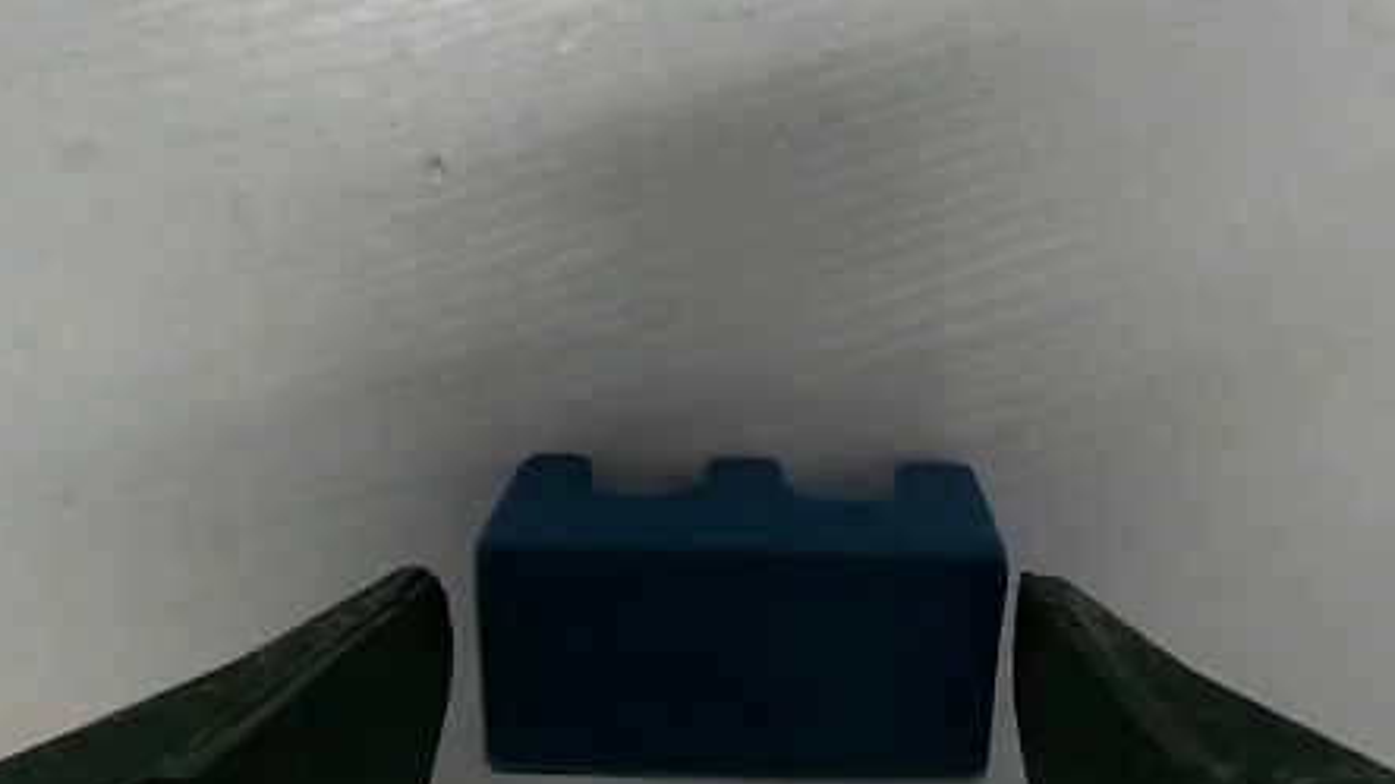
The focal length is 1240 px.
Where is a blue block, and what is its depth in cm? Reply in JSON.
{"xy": [741, 624], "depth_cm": 13.7}
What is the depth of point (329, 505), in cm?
16.3
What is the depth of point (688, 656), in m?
0.14
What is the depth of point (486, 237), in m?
0.15
